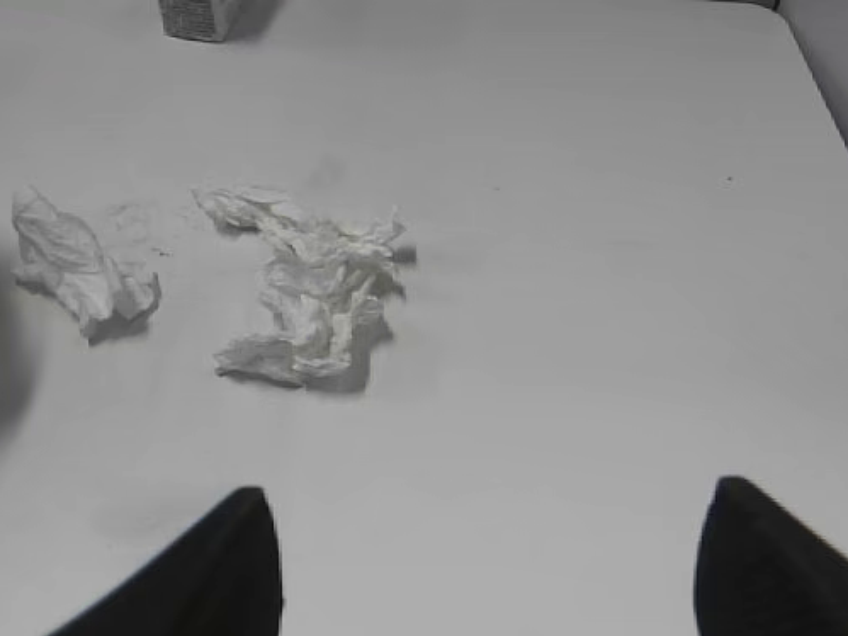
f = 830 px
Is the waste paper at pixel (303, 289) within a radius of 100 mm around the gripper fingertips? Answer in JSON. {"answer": false}
